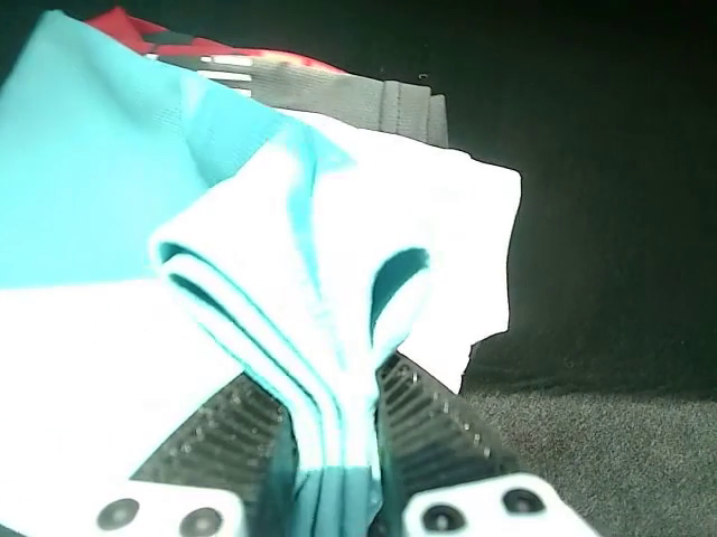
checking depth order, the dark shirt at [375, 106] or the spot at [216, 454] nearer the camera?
spot at [216, 454]
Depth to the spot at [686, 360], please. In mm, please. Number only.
310
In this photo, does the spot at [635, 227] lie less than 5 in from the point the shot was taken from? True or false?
false
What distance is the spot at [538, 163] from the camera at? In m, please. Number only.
0.282
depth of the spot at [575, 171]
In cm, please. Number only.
28.8
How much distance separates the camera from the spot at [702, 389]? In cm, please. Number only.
31.5
